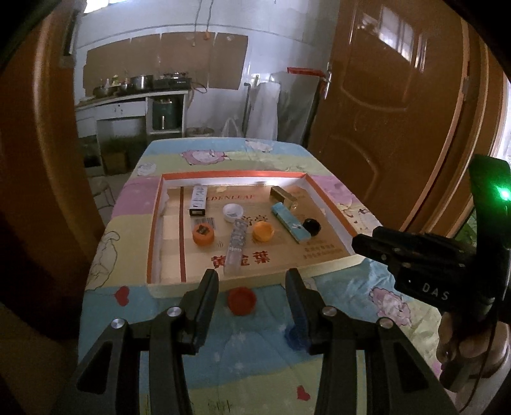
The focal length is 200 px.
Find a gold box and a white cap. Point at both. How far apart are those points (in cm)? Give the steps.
Gold box: pixel (282, 196), depth ≈ 34.8 cm
White cap: pixel (232, 212), depth ≈ 29.9 cm
Offset in the image plane ≈ 9.1 cm
Depth offset = 34.8 - 29.9 = 4.9 cm
Distance = √(offset in the image plane² + depth offset²) = √(9.1² + 4.9²) = 10.3 cm
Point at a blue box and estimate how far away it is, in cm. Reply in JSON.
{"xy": [290, 222], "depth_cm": 30.6}
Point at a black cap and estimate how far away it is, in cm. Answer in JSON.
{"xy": [311, 226], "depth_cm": 30.8}
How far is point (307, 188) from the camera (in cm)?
40.7
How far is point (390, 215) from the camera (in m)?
0.597
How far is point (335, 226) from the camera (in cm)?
33.0
